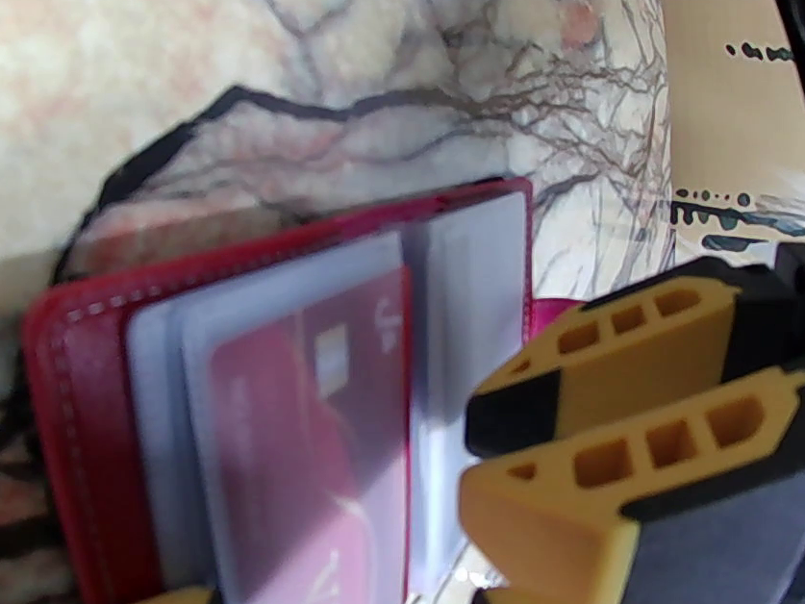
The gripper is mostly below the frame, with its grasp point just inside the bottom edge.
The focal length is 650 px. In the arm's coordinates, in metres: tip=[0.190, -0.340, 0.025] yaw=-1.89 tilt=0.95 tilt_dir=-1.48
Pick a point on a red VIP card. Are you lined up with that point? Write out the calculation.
Red VIP card: pixel (296, 403)
Spot straight below the gripper: (261, 570)
Error right in the image ≈ 0.009 m
Error up in the image ≈ 0.027 m
Image right, in the arm's axes = (cos(yaw), sin(yaw)) = (cos(-1.89), sin(-1.89)) = (-0.314, -0.949)
Image up, in the arm's axes = (-sin(yaw), cos(yaw)) = (0.949, -0.314)
Move = error right × image right + error up × image up = 0.009 × (-0.314, -0.949) + 0.027 × (0.949, -0.314) = (0.023, -0.017) m
Goal = tip + move = (0.190, -0.340) + (0.023, -0.017) = (0.213, -0.357) m
Distance to move = √(0.023² + (-0.017)²) = 0.029 m
Lined up (within 0.02 m)? 0.029 ≥ 0.02, so no
